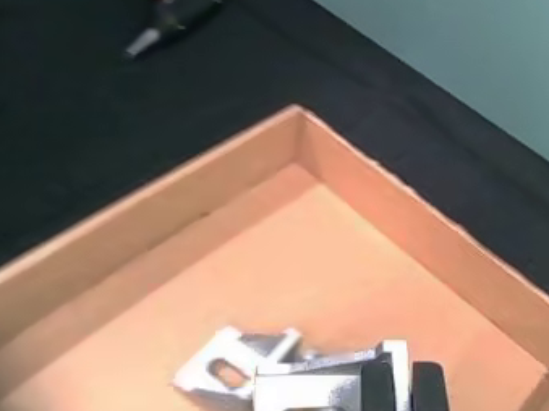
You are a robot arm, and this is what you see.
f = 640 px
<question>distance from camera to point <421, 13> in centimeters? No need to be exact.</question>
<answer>76</answer>
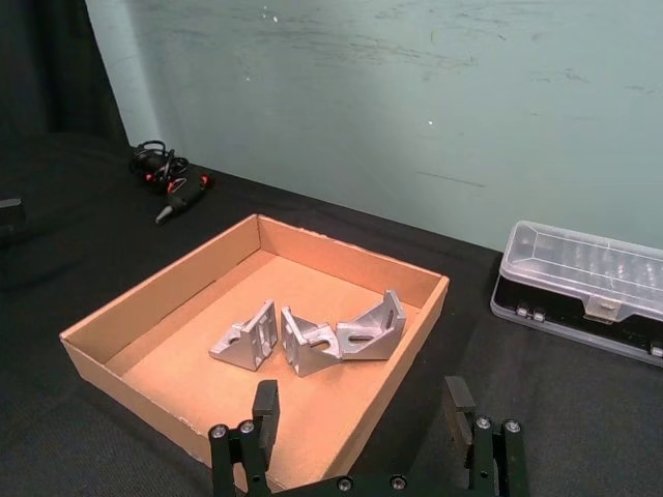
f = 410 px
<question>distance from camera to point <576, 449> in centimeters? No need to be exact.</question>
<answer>25</answer>
